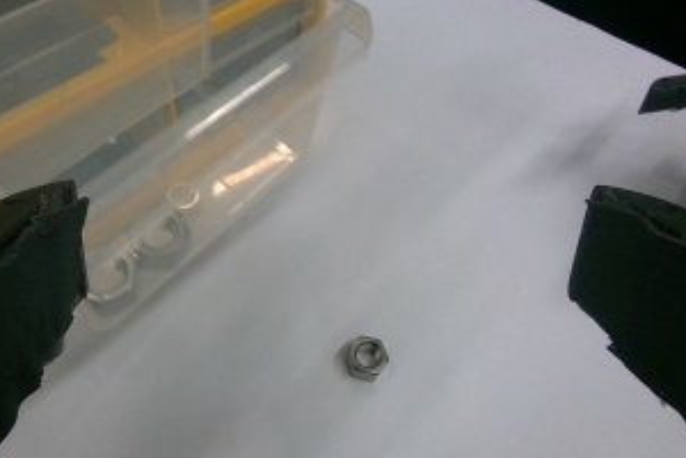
- 0.043 m wide hole, the nut at pixel <367, 358> pass or not
Return a boolean.
= true
